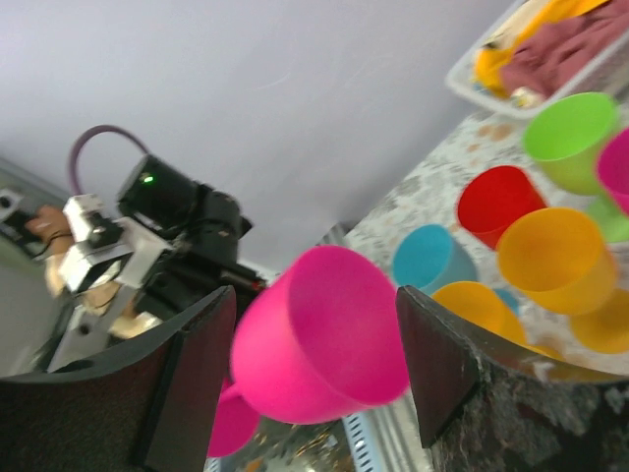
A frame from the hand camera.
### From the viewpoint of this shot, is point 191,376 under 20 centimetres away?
Yep

